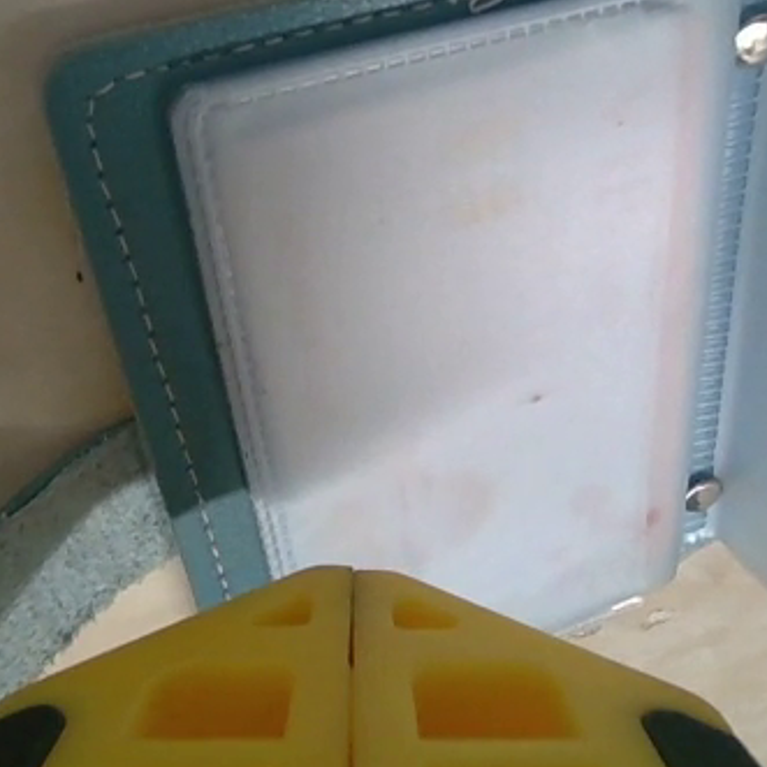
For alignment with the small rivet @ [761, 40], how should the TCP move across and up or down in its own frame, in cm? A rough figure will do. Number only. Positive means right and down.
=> (5, -5)
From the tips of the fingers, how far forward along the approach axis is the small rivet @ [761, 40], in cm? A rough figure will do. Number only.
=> 3
